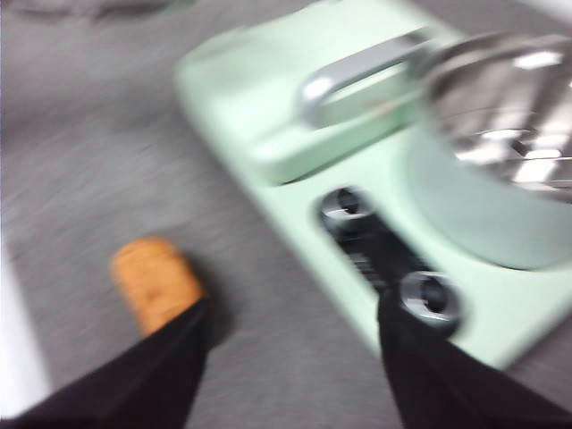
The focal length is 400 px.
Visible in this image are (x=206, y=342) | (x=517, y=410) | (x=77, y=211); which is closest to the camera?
(x=517, y=410)

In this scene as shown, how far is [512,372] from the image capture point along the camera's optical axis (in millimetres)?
301

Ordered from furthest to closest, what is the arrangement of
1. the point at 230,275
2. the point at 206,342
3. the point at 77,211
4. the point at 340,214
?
the point at 77,211 → the point at 230,275 → the point at 340,214 → the point at 206,342

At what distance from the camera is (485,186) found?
0.796 ft

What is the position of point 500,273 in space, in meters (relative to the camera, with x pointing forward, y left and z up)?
(0.285, -0.146, -0.043)

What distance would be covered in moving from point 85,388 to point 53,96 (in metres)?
0.496

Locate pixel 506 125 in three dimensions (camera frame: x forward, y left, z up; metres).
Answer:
(0.329, -0.173, 0.071)

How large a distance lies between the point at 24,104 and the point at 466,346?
514 millimetres

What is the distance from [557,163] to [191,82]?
30.7 centimetres

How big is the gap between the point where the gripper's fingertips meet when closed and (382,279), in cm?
16.8

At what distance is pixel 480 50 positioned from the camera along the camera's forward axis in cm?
30.2

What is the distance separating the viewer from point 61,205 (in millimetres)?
385

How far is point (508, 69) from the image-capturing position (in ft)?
1.020

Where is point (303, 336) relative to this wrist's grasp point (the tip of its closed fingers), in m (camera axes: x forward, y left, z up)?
(0.191, -0.007, -0.067)

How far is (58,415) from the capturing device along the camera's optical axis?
6.7cm

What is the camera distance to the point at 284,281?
341 millimetres

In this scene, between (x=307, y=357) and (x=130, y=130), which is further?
(x=130, y=130)

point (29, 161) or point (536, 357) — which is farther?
point (29, 161)

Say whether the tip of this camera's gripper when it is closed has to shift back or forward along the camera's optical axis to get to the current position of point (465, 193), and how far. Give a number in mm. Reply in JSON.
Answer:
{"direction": "forward", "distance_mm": 135}

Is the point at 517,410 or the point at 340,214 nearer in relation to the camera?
the point at 517,410

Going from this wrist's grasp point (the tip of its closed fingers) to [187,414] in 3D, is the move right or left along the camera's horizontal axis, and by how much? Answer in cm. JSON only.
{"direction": "left", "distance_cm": 2.8}

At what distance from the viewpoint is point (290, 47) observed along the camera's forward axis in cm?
38.4

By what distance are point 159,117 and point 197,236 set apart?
6.66 inches

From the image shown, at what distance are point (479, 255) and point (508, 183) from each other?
0.246 feet

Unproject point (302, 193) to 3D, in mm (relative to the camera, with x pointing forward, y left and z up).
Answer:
(322, -7, 16)

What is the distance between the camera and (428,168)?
281 mm

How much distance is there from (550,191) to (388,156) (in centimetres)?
14.2
